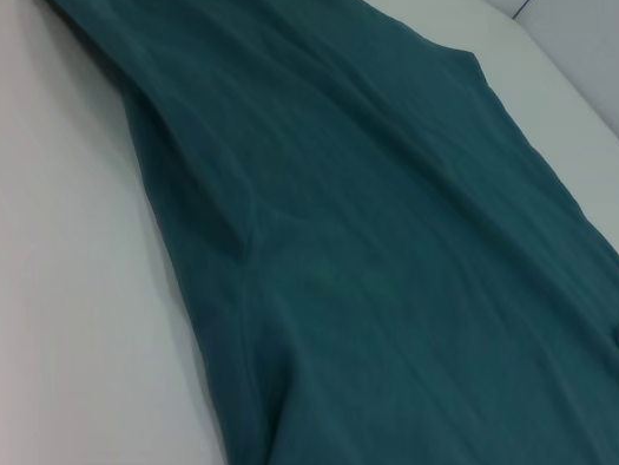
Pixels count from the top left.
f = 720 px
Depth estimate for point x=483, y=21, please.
Approx. 1069 mm
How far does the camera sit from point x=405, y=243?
Approx. 418 mm
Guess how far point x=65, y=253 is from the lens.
Approx. 260 mm
